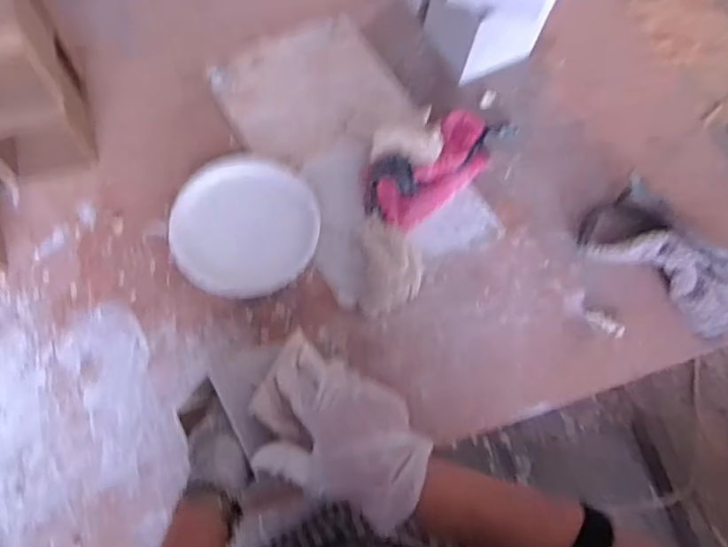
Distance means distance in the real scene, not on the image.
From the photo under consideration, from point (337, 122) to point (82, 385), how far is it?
46.5cm

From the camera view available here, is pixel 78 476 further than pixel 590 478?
No

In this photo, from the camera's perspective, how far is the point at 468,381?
641 mm

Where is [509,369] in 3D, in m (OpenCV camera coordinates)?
(0.168, 0.115, 0.656)

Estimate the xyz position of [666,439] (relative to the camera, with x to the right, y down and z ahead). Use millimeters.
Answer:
(674, 379, 1291)

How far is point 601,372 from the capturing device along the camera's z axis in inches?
26.72

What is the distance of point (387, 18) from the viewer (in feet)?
2.710

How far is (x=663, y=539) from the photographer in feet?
3.983

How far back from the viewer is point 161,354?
613 mm

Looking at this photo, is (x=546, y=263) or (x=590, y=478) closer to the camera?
(x=546, y=263)

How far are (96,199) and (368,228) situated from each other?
0.357m

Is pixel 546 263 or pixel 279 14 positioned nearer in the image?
pixel 546 263

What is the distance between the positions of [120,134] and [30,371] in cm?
33.2

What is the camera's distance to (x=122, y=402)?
58.8 centimetres

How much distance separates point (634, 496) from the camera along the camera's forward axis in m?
1.254

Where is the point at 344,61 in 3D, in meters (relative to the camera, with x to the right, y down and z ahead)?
(-0.033, -0.299, 0.795)

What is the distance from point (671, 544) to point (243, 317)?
3.642 ft

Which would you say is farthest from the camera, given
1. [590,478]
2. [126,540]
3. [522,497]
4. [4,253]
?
[590,478]

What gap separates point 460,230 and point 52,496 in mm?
570

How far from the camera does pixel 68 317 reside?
24.31 inches

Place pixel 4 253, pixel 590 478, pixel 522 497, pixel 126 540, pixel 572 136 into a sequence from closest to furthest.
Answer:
1. pixel 522 497
2. pixel 126 540
3. pixel 4 253
4. pixel 572 136
5. pixel 590 478

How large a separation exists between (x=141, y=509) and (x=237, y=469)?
0.201 m

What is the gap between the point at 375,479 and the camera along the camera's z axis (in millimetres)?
388
